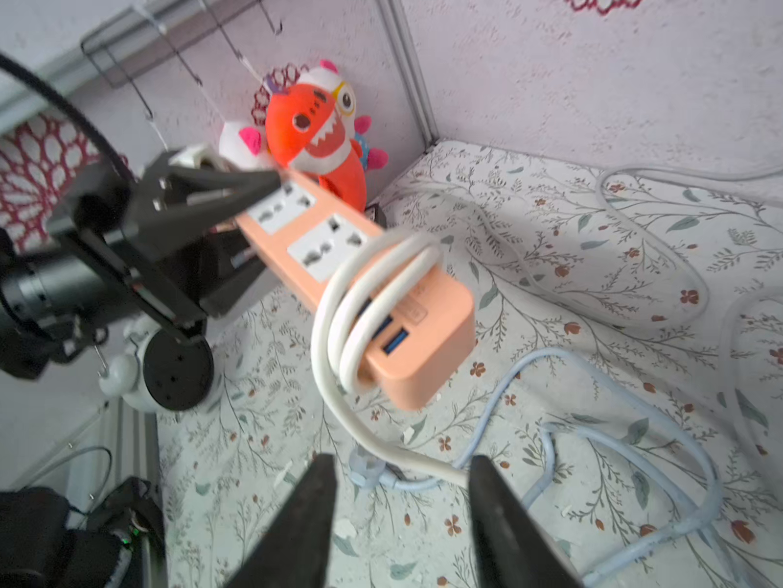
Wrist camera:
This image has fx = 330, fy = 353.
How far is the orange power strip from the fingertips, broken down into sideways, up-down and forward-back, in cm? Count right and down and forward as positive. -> -5.3, -3.7, 10.3
